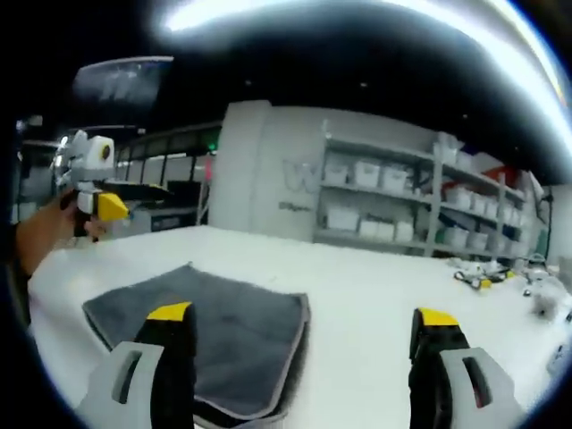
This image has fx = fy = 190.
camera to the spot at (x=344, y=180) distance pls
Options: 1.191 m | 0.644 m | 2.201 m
2.201 m
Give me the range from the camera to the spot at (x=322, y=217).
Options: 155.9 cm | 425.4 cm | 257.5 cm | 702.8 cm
257.5 cm
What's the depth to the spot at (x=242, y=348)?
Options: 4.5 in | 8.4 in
8.4 in
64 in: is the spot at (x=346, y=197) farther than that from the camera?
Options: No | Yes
Yes
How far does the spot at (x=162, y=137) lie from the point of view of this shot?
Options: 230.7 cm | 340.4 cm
340.4 cm
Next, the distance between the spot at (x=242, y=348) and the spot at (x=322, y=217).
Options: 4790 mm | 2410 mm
2410 mm
